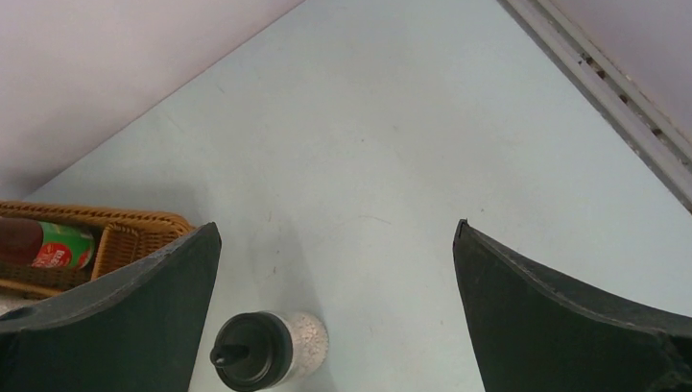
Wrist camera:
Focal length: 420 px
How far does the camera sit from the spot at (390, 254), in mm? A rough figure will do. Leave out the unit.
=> 427
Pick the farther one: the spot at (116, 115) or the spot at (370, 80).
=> spot at (116, 115)
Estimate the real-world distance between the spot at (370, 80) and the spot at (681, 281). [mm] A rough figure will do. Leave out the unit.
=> 355
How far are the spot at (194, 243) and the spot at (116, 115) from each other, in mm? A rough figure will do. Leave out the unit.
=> 556
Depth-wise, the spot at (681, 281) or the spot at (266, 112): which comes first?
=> spot at (681, 281)
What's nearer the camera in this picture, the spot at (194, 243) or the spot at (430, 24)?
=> spot at (194, 243)
